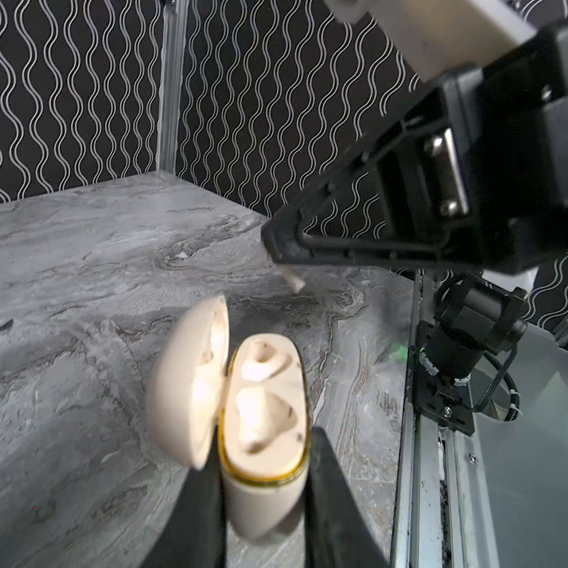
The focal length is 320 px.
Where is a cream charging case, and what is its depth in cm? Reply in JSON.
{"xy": [187, 397], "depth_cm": 7.0}
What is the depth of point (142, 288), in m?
0.462
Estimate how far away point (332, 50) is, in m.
0.650
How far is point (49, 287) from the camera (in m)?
0.420
